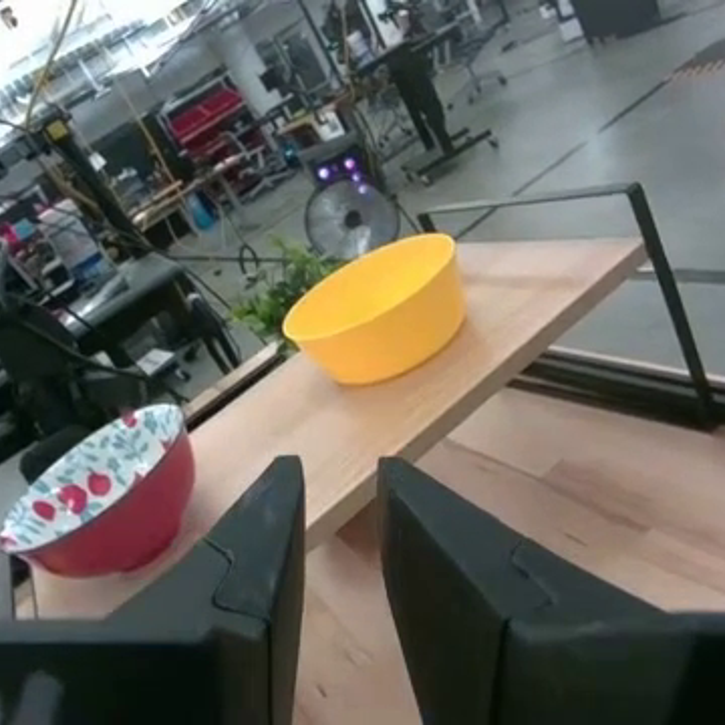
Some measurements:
<question>Any idea how wide the bowl seen at 93,522 is? (Unit: millimetres) Answer in JSON.</question>
<answer>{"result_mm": 96}</answer>
